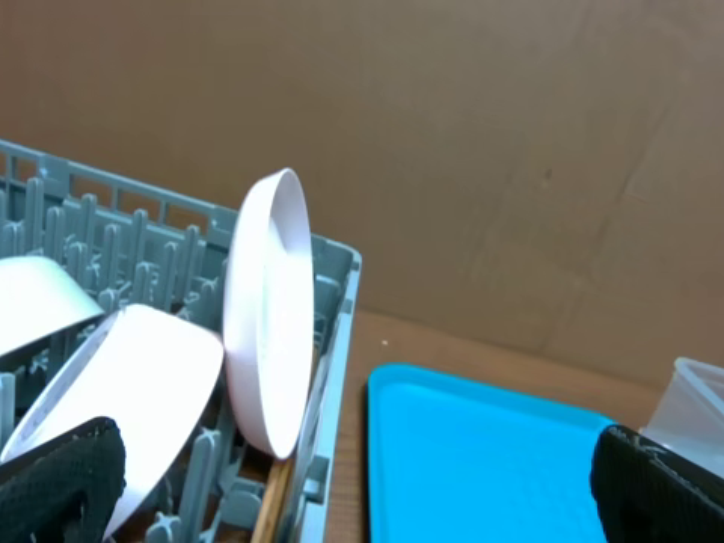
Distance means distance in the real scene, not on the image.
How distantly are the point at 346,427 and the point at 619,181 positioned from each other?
0.442 meters

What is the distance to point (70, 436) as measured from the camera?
0.081 metres

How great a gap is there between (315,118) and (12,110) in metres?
0.355

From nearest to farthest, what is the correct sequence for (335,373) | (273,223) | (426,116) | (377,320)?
(335,373) < (273,223) < (426,116) < (377,320)

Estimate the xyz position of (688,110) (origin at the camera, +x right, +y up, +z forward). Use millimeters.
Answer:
(377, 185, 562)

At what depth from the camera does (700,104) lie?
55.9 centimetres

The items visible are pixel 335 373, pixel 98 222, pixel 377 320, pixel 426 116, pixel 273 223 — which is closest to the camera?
pixel 335 373

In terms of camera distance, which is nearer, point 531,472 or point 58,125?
point 531,472

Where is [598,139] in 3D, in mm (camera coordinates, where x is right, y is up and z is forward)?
(277, 155, 574)

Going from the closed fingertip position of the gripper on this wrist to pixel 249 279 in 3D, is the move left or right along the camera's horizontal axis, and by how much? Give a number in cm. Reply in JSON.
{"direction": "left", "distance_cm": 5.3}

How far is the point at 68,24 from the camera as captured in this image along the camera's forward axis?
53.3 centimetres

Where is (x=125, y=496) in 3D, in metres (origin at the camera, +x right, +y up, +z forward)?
(-0.094, -0.090, 0.194)

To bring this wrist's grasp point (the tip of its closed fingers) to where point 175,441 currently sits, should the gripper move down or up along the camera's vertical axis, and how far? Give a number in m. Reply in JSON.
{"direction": "down", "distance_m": 0.038}

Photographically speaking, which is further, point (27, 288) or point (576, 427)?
point (576, 427)

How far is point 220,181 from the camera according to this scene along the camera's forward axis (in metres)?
0.592

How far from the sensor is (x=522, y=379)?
59.9cm

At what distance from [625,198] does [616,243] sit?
0.059 m

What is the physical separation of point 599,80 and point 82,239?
1.917 ft

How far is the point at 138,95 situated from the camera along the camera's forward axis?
558 mm

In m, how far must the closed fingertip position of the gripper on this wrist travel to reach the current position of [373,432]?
0.325

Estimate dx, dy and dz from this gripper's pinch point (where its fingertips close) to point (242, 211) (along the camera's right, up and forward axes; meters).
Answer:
(-0.062, 0.066, 0.164)

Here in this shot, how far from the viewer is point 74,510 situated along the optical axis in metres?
0.081

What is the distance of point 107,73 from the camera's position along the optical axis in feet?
1.805

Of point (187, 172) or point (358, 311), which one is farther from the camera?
point (358, 311)

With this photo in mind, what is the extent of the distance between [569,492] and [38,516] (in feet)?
1.462

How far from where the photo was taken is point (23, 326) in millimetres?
237

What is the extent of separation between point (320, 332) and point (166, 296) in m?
0.157
